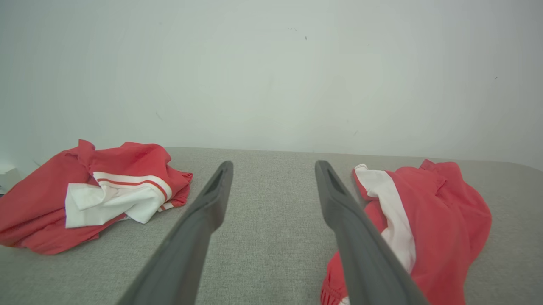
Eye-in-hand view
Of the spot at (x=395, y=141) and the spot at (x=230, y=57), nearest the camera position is the spot at (x=230, y=57).
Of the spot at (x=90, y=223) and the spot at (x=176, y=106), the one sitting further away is the spot at (x=176, y=106).
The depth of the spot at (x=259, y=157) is 42.6 centimetres.
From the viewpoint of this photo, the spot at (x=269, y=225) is 25.6 centimetres away.
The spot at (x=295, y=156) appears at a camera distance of 44.0 centimetres.
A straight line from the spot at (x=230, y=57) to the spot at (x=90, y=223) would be 47.0 centimetres long.
